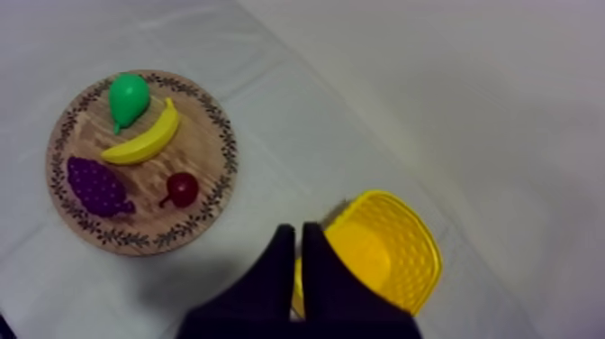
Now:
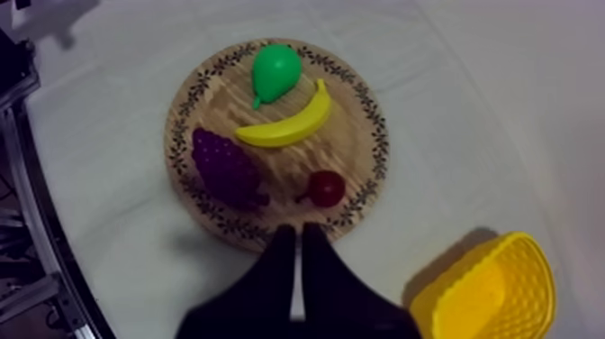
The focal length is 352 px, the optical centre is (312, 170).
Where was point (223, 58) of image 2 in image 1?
[86, 95]
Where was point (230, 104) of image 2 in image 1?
[95, 133]
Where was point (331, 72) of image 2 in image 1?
[178, 90]
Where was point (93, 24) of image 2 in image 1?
out of view
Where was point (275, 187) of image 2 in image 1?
[141, 197]
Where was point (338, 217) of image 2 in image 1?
[199, 213]
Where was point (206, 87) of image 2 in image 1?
[75, 123]
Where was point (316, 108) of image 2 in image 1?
[164, 122]
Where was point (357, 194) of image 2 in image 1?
[213, 190]
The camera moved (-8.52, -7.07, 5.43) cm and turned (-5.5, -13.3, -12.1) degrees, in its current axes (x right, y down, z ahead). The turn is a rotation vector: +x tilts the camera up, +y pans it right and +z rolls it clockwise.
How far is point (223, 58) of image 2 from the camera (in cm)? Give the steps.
Same point in image 1: (86, 95)
Lens distortion: too large to triangulate
Depth ≈ 46.9 cm
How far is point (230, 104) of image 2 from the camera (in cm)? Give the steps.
Same point in image 1: (95, 133)
Lens distortion: too large to triangulate
Depth ≈ 46.5 cm
